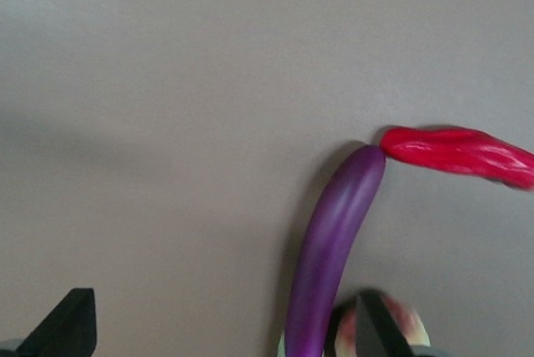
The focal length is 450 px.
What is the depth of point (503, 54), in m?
0.374
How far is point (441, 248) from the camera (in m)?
0.401
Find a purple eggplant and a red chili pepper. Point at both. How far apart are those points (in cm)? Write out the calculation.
Purple eggplant: pixel (346, 199), depth ≈ 34.7 cm
Red chili pepper: pixel (461, 150), depth ≈ 35.5 cm
Gap across the image ≈ 10.1 cm
Depth gap = 35.5 - 34.7 = 0.8 cm
Total distance = √(gap across the image² + depth gap²) = √(10.1² + 0.8²) = 10.1 cm
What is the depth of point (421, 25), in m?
0.364
